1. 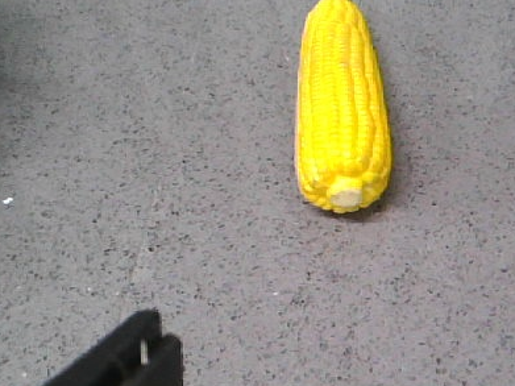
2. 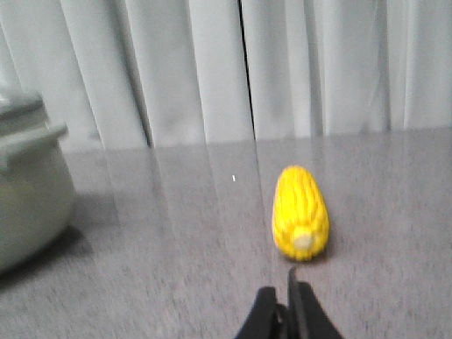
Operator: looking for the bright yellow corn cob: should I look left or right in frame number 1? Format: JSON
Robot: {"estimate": "right"}
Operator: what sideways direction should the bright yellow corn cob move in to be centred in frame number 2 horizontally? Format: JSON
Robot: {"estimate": "left"}
